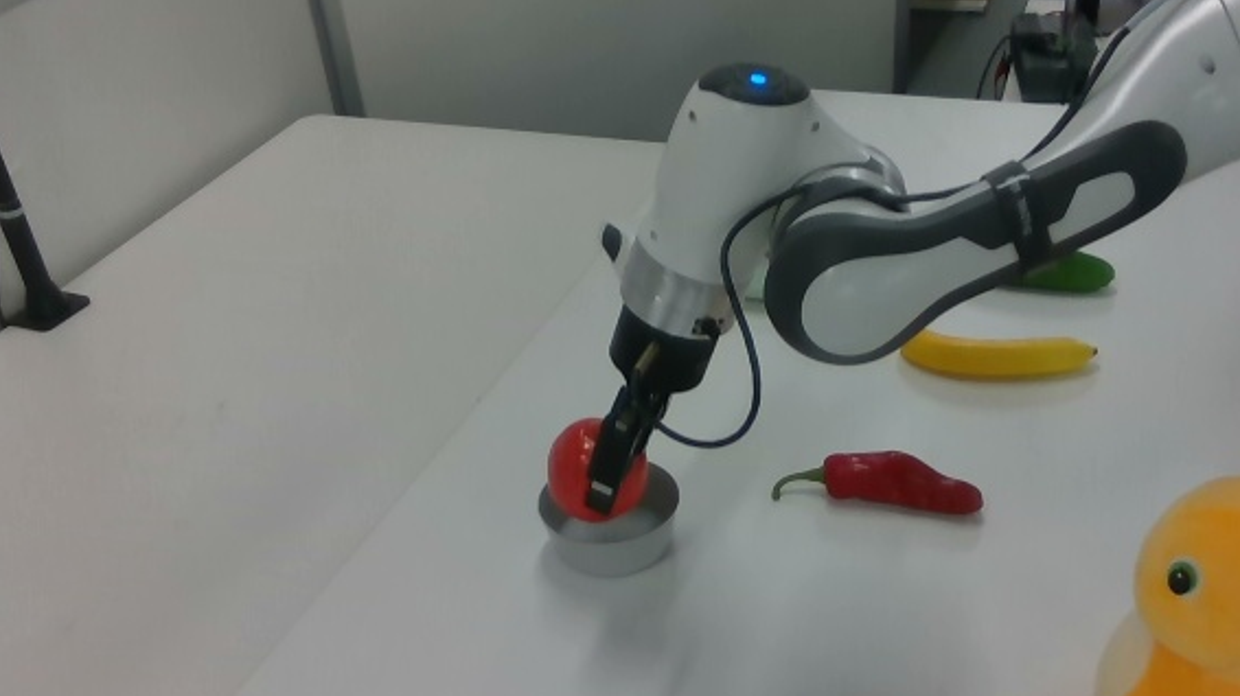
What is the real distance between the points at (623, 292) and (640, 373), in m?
0.060
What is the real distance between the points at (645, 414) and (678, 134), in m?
0.212
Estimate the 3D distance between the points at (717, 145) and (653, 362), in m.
0.172
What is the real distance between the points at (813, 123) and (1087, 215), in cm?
18.2
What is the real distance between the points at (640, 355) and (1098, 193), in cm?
32.8
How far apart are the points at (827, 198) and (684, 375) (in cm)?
18.2
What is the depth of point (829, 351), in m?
0.830
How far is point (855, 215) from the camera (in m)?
0.816
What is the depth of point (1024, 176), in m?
0.788
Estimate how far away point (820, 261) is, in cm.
80.2
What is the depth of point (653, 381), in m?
0.959
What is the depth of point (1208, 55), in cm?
78.5
